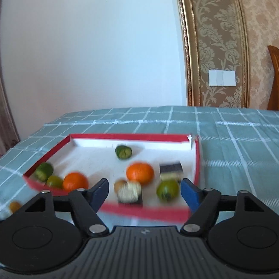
Give me the depth of the spot at (165, 119). Use metres. Tell me briefly.
0.505 m, roughly.
With the spot at (123, 120) as zero, what's the depth of the spot at (112, 93) (metres)? Tell me briefly.
Approximately 0.327 m.
need distance the spot at (59, 27) to the spot at (123, 120)
Use metres. Tell me briefly.
Close to 0.748 m.
The spot at (245, 188) is how far from the camera (metres)? Tell me briefly.
Estimated at 0.206 m.
For this image, determine the depth of the spot at (107, 50). Use metres. Tell me briefly.
Maybe 0.764 m.
